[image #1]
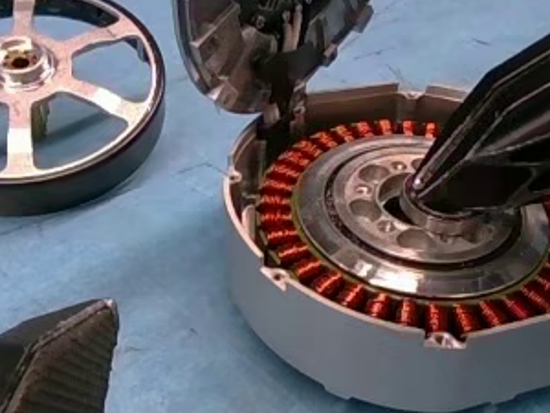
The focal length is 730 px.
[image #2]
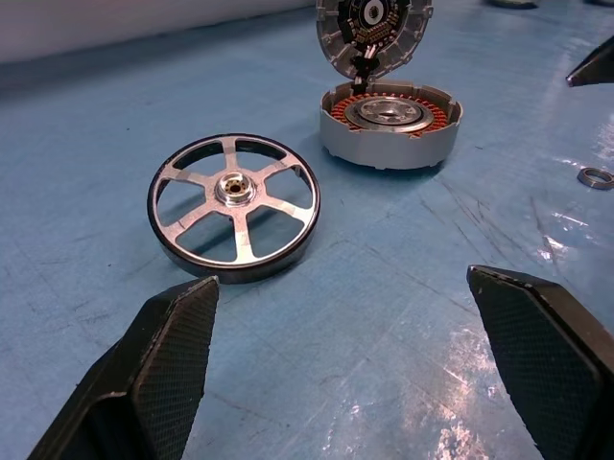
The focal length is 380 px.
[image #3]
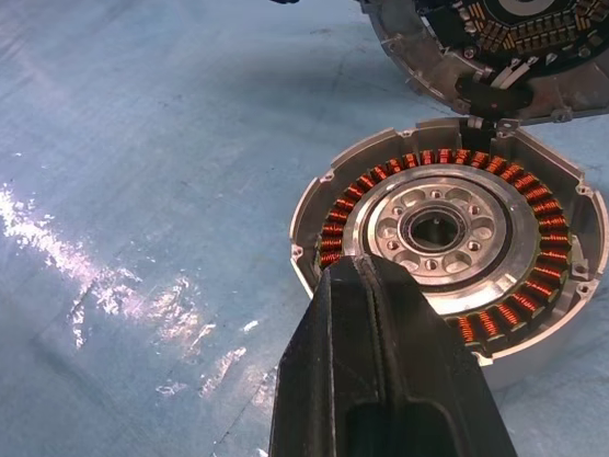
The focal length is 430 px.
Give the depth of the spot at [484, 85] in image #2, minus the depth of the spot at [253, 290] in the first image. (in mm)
208 mm
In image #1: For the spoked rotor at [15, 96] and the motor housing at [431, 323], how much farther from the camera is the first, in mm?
64 mm
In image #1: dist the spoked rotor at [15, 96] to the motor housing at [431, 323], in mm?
133 mm
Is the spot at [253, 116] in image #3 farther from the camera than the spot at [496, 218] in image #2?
Yes
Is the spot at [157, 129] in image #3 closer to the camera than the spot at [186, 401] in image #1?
No
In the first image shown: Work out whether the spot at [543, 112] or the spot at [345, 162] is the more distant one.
The spot at [345, 162]
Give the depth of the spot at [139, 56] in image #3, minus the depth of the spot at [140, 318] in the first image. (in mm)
180 mm
